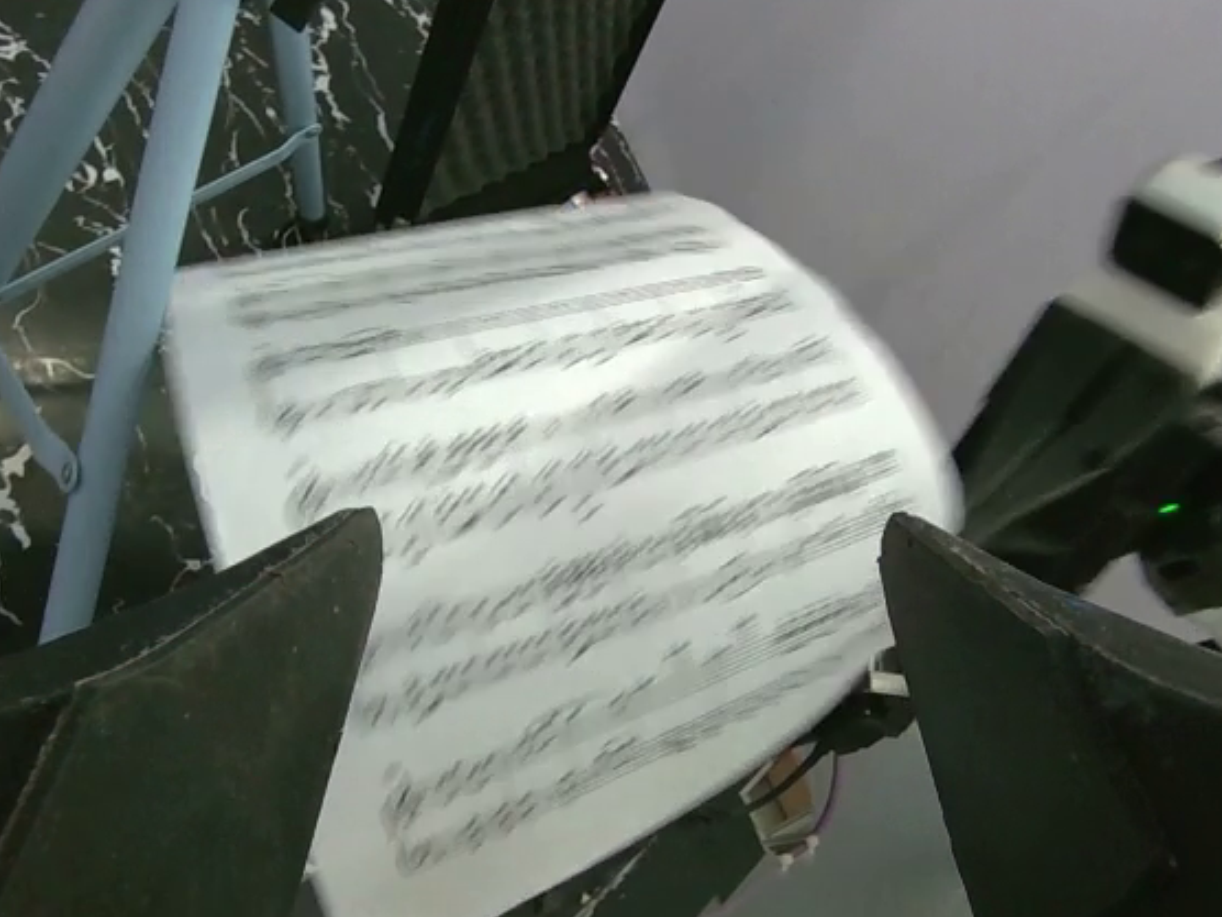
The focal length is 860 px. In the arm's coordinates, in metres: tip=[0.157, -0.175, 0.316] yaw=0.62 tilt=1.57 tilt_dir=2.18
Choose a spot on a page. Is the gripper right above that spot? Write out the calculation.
Page: at (636, 451)
Going straight down, the gripper lands at: (22, 839)
Offset right in the picture ≈ 0.053 m
Offset up in the picture ≈ 0.074 m
Picture right, in the arm's axes = (cos(yaw), sin(yaw)) = (cos(0.62), sin(0.62)) = (0.814, 0.581)
Picture up, in the arm's axes = (-sin(yaw), cos(yaw)) = (-0.581, 0.814)
Move = offset right × picture right + offset up × picture up = 0.053 × (0.814, 0.581) + 0.074 × (-0.581, 0.814) = (0.000, 0.091) m
New position = tip + move = (0.157, -0.175) + (0.000, 0.091) = (0.157, -0.084) m
Length of the move = √(0.000² + 0.091²) = 0.091 m
Lined up (within 0.02 m)? 0.091 ≥ 0.02, so no
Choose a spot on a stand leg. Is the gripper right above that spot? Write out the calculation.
Stand leg: at (209, 1)
Going straight down, the gripper lands at: (22, 839)
Offset right in the picture ≈ -0.094 m, ignoring height (the point only appears right of the landing spot because of the viewpoint)
Offset up in the picture ≈ 0.138 m
Picture right, in the arm's axes = (cos(yaw), sin(yaw)) = (cos(0.62), sin(0.62)) = (0.814, 0.581)
Picture up, in the arm's axes = (-sin(yaw), cos(yaw)) = (-0.581, 0.814)
Move = offset right × picture right + offset up × picture up = -0.094 × (0.814, 0.581) + 0.138 × (-0.581, 0.814) = (-0.157, 0.058) m
New position = tip + move = (0.157, -0.175) + (-0.157, 0.058) = (0.000, -0.117) m
Length of the move = √((-0.157)² + 0.058²) = 0.167 m
Lined up (within 0.02 m)? 0.167 ≥ 0.02, so no
